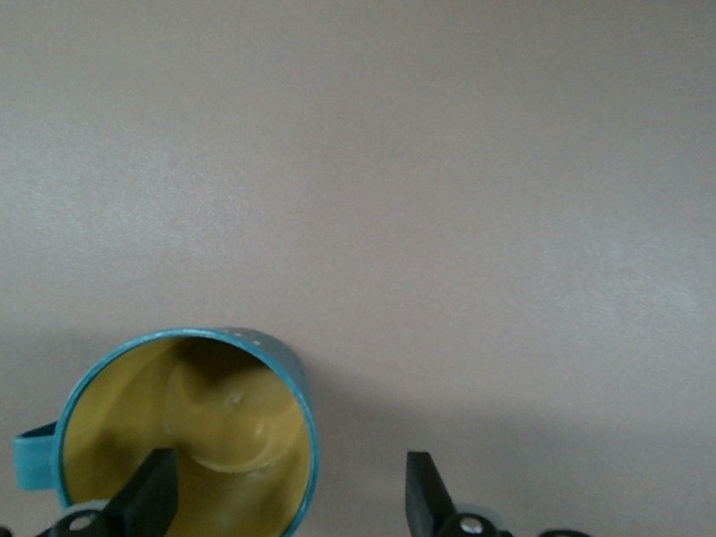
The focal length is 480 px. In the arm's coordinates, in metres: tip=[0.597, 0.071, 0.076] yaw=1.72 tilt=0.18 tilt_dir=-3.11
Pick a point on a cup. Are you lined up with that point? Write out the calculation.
Cup: at (195, 455)
Going straight down, the gripper lands at: (301, 422)
Offset right in the image ~ -0.055 m
Offset up in the image ~ -0.016 m
Image right, in the arm's axes = (cos(yaw), sin(yaw)) = (cos(1.72), sin(1.72)) = (-0.149, 0.989)
Image up, in the arm's axes = (-sin(yaw), cos(yaw)) = (-0.989, -0.149)
Move = offset right * image right + offset up * image up = -0.055 * (-0.149, 0.989) + (-0.016) * (-0.989, -0.149) = (0.024, -0.052) m
Goal = tip + move = (0.597, 0.071) + (0.024, -0.052) = (0.621, 0.019) m
Distance to move = sqrt(0.024**2 + (-0.052)**2) = 0.057 m
Lined up (within 0.02 m)? 0.057 >= 0.02, so no
